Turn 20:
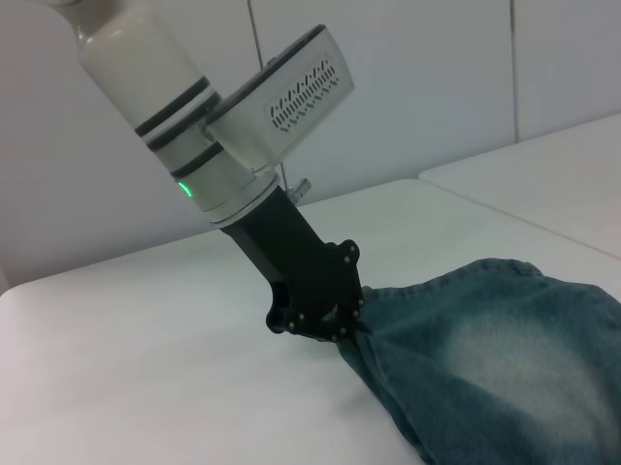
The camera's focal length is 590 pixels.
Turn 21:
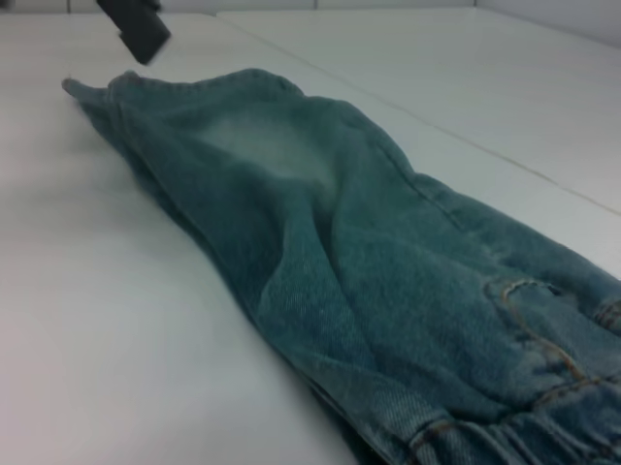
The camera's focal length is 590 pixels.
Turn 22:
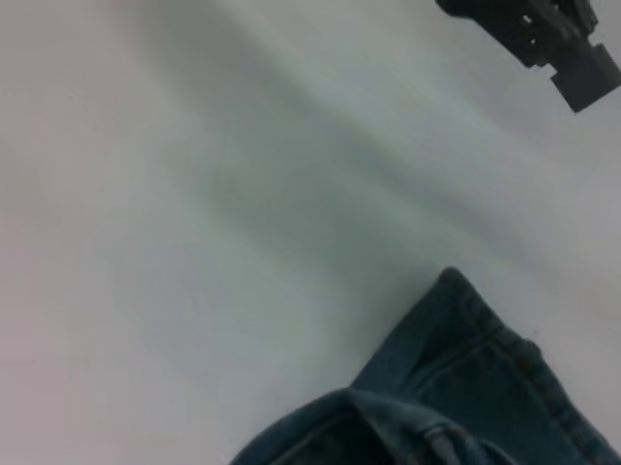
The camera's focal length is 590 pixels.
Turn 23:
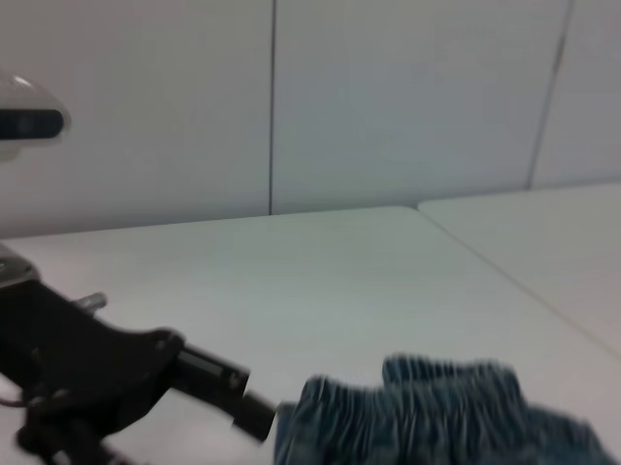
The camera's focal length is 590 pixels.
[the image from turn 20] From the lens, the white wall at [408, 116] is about 85.2 centimetres away.
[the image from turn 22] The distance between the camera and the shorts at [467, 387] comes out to 29.2 centimetres.
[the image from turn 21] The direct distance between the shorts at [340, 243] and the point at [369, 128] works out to 16.3 centimetres.
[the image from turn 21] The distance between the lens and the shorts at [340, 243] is 32.6 centimetres.
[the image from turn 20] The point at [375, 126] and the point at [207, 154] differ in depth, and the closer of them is the point at [207, 154].
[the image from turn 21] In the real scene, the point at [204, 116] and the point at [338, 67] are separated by 27.6 centimetres, point to point.
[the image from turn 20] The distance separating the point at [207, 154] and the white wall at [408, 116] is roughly 53.2 centimetres.
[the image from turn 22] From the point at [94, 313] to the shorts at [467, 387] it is 17.8 centimetres.
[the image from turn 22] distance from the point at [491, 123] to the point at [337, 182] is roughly 12.6 centimetres
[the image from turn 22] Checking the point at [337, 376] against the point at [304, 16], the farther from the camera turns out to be the point at [304, 16].
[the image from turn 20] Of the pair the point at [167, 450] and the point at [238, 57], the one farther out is the point at [238, 57].
